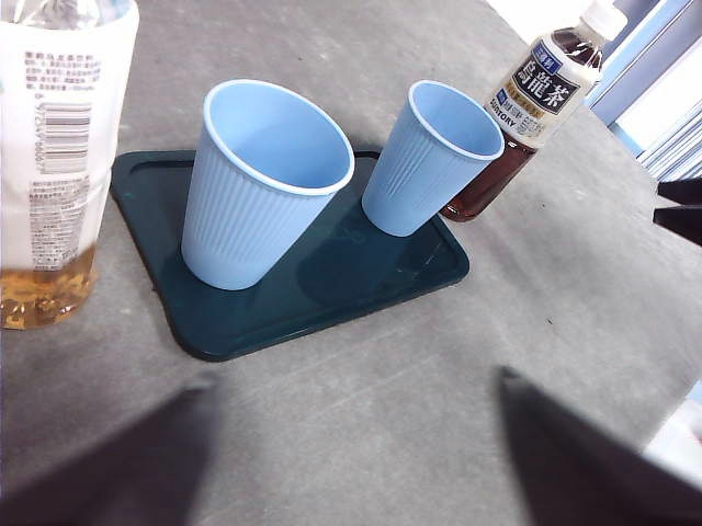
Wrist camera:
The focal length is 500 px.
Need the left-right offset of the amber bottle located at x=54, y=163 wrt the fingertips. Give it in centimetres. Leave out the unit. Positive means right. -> -11.6
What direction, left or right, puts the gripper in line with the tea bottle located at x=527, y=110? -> right
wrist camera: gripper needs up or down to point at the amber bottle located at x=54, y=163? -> up
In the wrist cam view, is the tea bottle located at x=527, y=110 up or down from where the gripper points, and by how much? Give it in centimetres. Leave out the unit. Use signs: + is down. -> -4.5
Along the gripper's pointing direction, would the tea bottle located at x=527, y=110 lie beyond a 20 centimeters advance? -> yes
